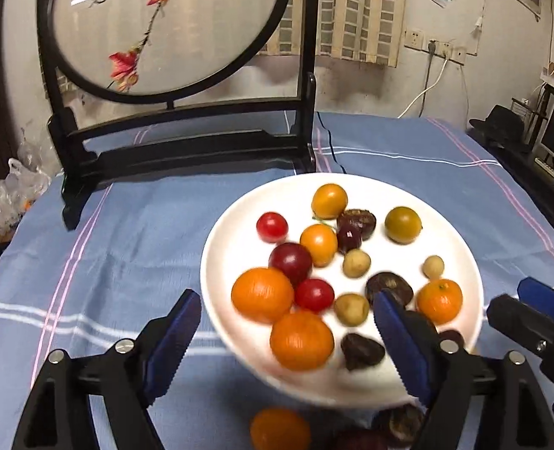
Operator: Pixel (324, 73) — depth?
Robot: 87.6 cm
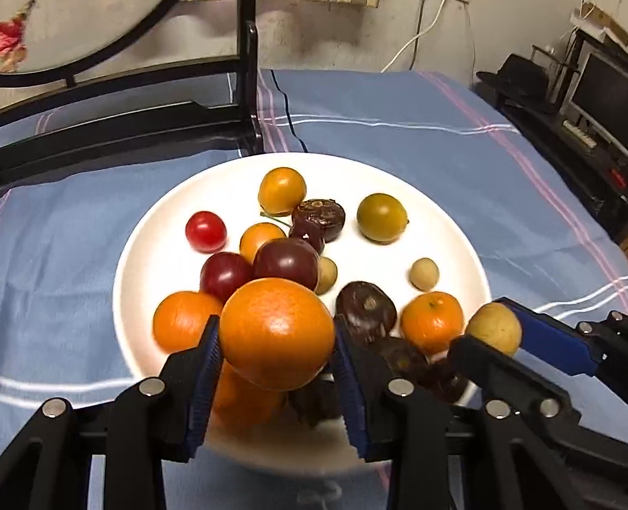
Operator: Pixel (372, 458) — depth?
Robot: 6.9 cm
